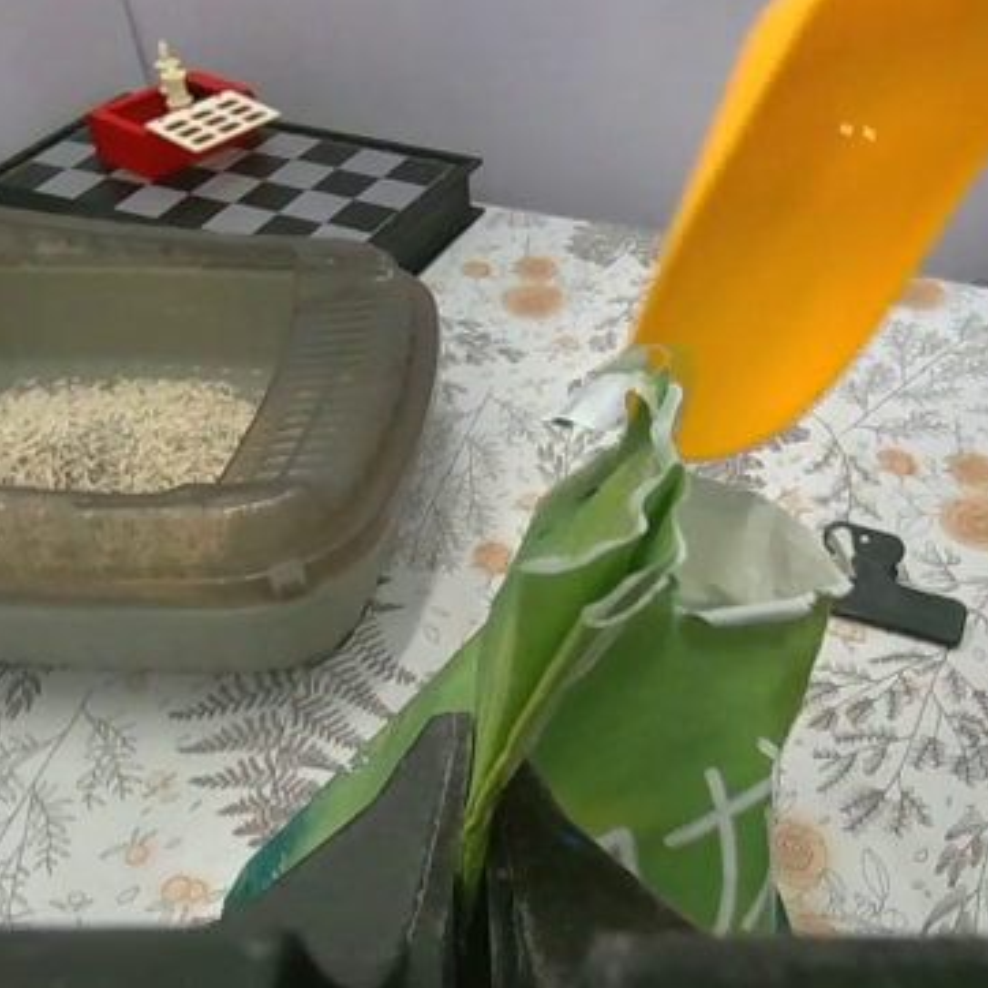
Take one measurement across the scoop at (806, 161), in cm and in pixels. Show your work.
Physical size ≈ 5.6 cm
Edge pixels: (722, 106), (929, 242)
Apparent size = √((929 − 722)² + (242 − 106)²) = 248 px
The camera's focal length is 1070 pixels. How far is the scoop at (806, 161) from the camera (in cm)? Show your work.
Depth = focal length × physical size ÷ apparent size = 1070 × 5.6 ÷ 248 = 24.2 cm
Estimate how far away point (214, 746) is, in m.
0.45
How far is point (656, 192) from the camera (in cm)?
76.4
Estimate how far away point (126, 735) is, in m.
0.45
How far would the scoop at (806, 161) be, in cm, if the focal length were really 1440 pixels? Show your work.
Depth = focal length × physical size ÷ apparent size = 1440 × 5.6 ÷ 248 = 32.5 cm
